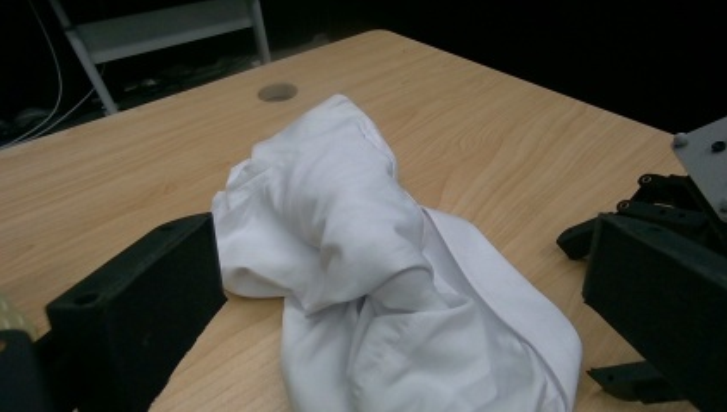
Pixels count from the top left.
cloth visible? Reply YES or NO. YES
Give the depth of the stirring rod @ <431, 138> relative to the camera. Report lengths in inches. I'd need a view that shows the stirring rod, and this one doesn't.
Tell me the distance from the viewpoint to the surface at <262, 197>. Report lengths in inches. Looking through the camera, the surface at <262, 197> is about 9.8 inches away.
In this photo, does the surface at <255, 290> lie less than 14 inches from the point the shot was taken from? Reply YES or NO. YES
